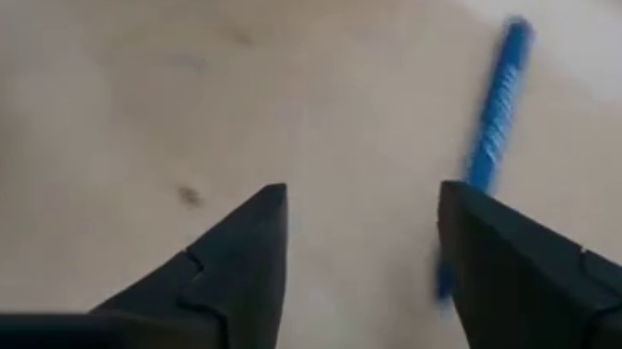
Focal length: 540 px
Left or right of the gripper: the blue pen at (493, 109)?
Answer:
right
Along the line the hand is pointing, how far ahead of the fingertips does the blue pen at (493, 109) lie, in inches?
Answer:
1.9 inches
